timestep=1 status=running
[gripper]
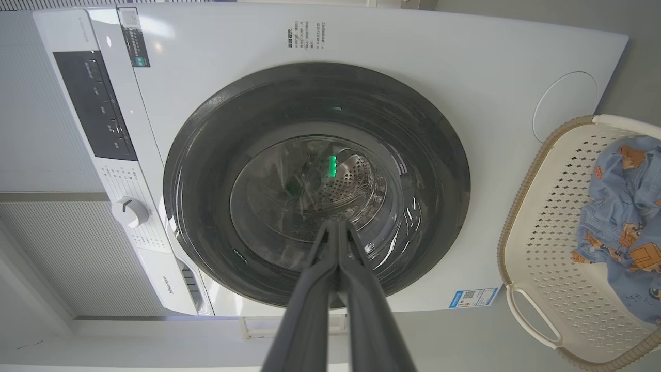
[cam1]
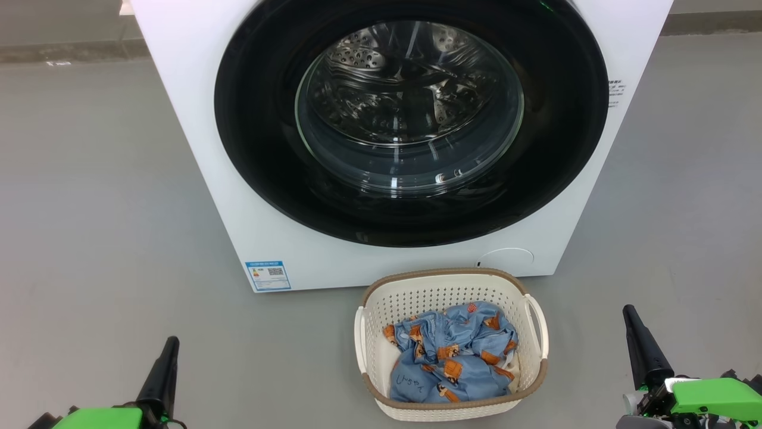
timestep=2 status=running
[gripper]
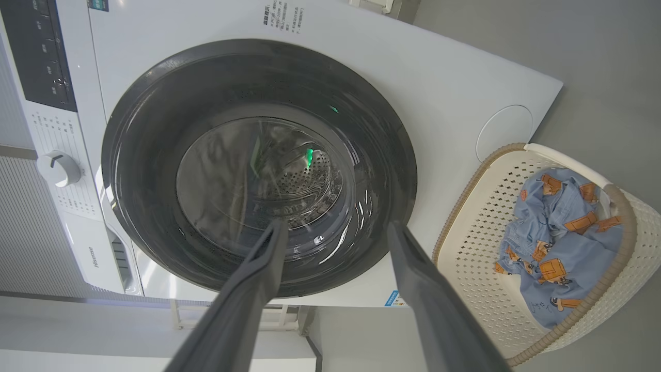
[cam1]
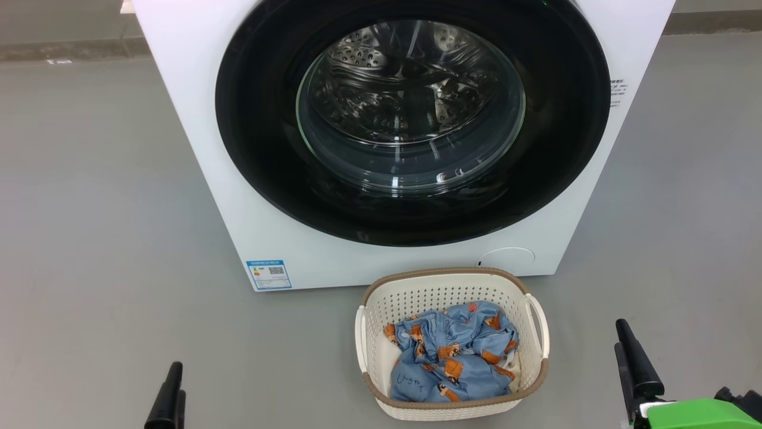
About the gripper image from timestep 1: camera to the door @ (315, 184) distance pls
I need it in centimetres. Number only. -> 45.1
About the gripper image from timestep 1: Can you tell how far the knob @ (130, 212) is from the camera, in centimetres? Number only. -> 39.7
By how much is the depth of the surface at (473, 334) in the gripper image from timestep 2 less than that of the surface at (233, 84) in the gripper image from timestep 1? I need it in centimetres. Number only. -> 22.6
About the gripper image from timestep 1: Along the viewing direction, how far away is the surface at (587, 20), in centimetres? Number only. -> 37.8
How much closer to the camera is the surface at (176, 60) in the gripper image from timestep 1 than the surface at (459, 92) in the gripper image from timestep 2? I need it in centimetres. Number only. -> 6.1
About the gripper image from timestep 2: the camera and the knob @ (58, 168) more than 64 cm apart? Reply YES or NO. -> NO
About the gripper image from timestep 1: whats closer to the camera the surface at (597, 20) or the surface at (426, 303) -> surface at (597, 20)
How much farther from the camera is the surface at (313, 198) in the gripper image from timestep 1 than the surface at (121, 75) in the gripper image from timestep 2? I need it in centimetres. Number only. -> 15.8
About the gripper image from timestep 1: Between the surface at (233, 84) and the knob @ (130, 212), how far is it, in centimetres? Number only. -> 28.2
